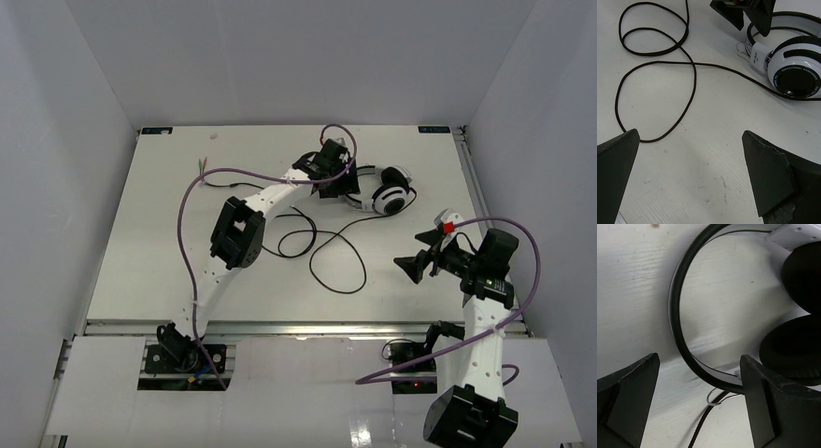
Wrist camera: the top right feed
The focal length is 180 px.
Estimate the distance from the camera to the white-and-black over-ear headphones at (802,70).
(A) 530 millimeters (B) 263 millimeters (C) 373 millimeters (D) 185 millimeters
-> (B) 263 millimeters
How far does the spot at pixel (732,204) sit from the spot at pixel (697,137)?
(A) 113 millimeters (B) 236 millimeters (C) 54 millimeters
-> (A) 113 millimeters
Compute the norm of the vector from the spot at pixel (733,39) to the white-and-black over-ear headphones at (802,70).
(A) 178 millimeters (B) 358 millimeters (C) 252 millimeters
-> (A) 178 millimeters
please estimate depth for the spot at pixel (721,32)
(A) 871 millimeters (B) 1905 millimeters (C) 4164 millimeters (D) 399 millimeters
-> (D) 399 millimeters
